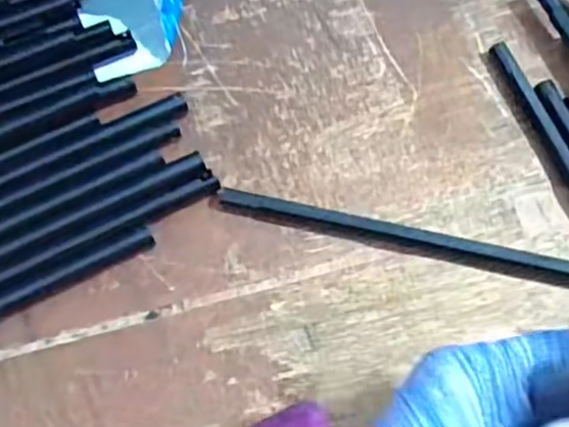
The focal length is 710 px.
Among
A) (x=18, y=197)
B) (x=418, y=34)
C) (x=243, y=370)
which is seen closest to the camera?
(x=243, y=370)

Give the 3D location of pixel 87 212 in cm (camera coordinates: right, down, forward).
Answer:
(-10.2, 0.0, 36.8)

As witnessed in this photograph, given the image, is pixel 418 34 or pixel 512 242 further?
pixel 418 34

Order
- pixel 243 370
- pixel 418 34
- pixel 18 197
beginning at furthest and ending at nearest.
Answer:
pixel 418 34 > pixel 18 197 > pixel 243 370

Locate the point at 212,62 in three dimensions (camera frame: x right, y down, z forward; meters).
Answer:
(-0.041, -0.086, 0.405)

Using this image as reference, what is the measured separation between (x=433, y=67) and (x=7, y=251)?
248 millimetres

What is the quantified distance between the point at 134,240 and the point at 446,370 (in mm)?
190

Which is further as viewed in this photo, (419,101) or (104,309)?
(419,101)

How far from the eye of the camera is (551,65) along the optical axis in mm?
397

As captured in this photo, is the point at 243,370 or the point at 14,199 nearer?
the point at 243,370

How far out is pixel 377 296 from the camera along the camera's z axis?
347 millimetres

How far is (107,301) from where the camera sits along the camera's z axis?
35.0 cm

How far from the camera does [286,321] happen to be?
34.4 centimetres

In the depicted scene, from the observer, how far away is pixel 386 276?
352 mm

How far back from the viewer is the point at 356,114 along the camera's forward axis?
390 mm

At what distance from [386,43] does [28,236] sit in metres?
0.223

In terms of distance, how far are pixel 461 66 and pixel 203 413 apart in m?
0.233

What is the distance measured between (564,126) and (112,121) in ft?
0.789

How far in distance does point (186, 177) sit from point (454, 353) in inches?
7.34

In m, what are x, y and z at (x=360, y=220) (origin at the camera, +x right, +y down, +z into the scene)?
(0.038, 0.003, 0.361)

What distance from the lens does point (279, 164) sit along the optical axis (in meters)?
0.379

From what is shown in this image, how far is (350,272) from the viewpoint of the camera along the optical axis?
13.89 inches

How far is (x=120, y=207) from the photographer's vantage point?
14.47 inches
